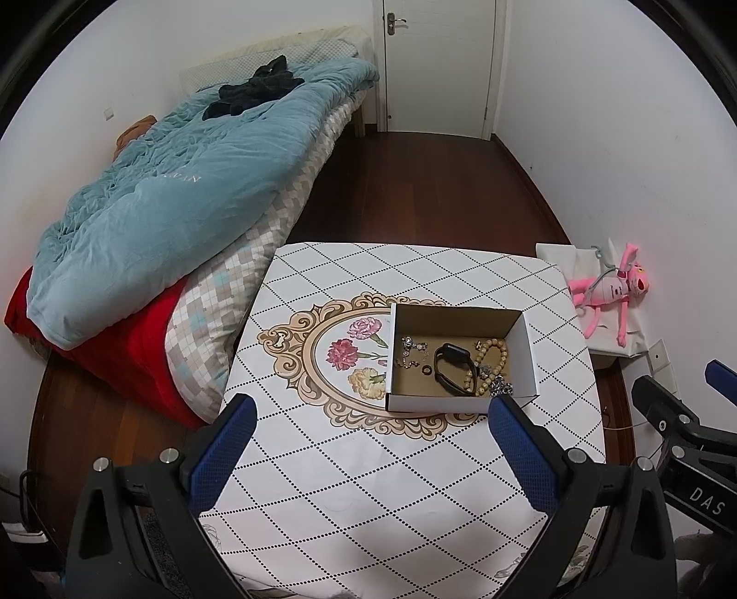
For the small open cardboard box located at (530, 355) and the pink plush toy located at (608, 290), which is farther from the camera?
pink plush toy
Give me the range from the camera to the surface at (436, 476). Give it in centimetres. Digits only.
29.6
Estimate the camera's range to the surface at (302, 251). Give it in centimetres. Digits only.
52.0
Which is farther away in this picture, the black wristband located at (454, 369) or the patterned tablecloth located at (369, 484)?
black wristband
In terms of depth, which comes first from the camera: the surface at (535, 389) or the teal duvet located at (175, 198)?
surface at (535, 389)
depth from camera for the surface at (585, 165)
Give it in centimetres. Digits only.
82.5
